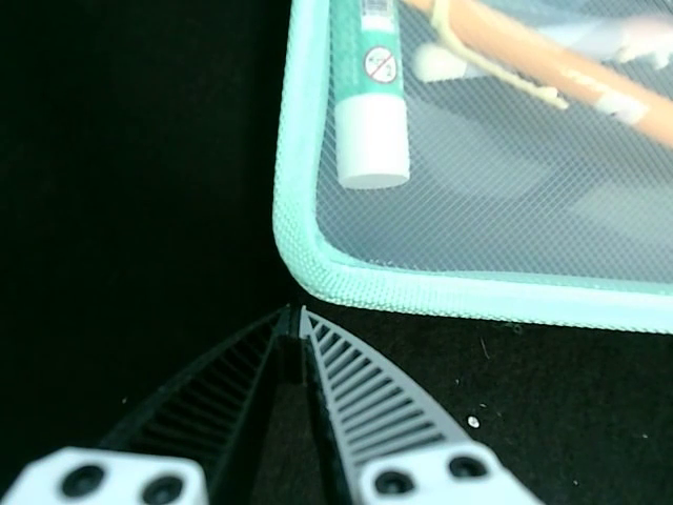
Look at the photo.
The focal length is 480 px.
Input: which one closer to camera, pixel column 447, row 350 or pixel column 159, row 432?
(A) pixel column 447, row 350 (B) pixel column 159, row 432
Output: B
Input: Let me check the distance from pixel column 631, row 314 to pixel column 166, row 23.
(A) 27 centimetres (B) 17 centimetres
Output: B
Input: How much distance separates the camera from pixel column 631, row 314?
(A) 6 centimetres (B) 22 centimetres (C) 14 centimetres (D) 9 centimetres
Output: C
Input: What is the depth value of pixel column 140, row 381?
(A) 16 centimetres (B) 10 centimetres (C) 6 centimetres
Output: A
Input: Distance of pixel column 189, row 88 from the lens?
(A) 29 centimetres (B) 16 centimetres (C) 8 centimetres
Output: B
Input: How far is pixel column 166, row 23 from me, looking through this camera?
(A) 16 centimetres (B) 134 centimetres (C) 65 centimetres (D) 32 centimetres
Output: A
